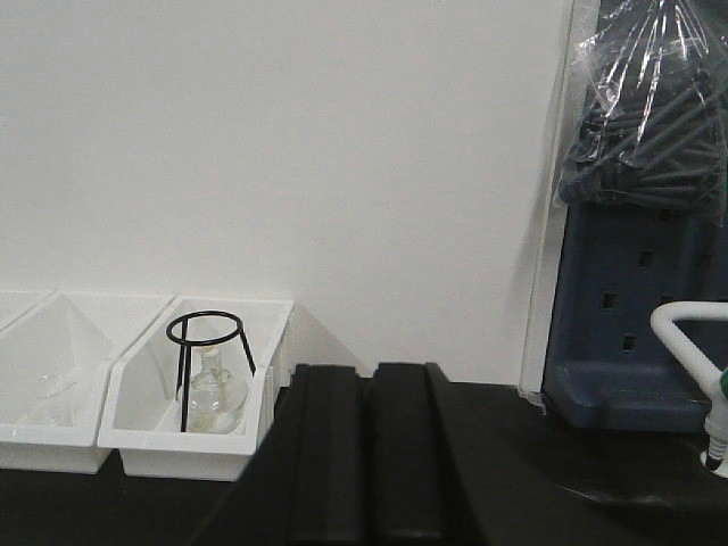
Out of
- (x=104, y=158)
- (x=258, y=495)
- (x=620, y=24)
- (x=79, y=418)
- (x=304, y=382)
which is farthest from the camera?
(x=104, y=158)

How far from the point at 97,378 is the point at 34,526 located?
0.455 feet

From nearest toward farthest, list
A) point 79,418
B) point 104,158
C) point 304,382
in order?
point 304,382 < point 79,418 < point 104,158

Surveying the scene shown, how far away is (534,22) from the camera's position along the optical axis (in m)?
0.634

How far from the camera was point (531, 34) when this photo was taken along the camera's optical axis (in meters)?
0.638

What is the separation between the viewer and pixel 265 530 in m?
0.068

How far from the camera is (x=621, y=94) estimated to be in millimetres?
585

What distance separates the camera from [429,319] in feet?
2.459

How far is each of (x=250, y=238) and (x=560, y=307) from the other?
15.78 inches

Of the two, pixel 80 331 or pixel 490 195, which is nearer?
pixel 490 195

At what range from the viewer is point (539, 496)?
7.4 cm

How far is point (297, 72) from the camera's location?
25.79 inches

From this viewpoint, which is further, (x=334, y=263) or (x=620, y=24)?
(x=334, y=263)

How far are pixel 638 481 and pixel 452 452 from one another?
2.035 ft

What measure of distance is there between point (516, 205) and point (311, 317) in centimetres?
30.4

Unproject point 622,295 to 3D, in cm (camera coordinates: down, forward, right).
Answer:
(5.0, 69.6, 31.8)

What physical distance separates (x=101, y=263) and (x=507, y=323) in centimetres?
53.8

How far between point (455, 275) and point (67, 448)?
0.475 m

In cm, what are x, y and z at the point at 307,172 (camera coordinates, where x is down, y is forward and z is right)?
(-10.2, 69.2, -6.9)

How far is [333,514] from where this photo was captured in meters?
0.072

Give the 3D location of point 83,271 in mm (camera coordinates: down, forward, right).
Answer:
(22, 744, -367)

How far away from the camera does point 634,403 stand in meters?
0.655

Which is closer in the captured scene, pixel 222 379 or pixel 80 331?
pixel 222 379
